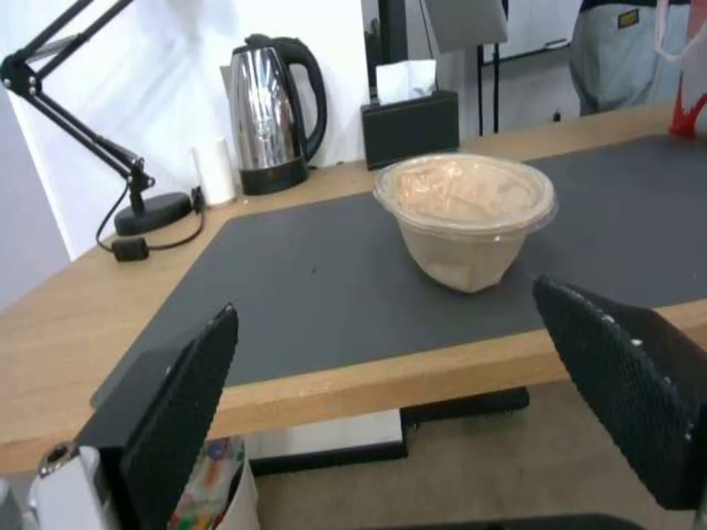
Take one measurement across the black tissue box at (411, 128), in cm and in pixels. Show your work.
Actual size ≈ 19.8 cm
Edge pixels: (364, 138), (458, 119)
Size in the image = √((458 - 364)² + (138 - 119)²) = 96 px
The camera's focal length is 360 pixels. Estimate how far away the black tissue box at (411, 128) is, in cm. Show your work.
Depth = focal length · actual size / size in the image = 360 · 19.8 / 96 = 74.2 cm
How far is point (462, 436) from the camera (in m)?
1.278
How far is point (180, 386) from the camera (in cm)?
8.1
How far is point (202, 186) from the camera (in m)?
0.710
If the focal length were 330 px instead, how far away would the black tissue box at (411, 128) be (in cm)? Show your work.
Depth = focal length · actual size / size in the image = 330 · 19.8 / 96 = 68.1 cm
